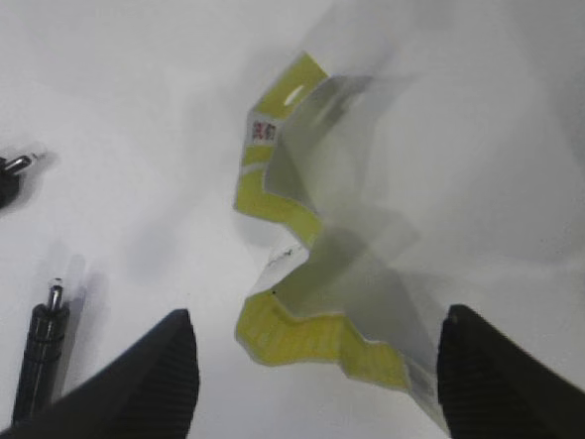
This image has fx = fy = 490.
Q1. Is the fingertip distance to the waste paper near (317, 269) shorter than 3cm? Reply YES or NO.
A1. NO

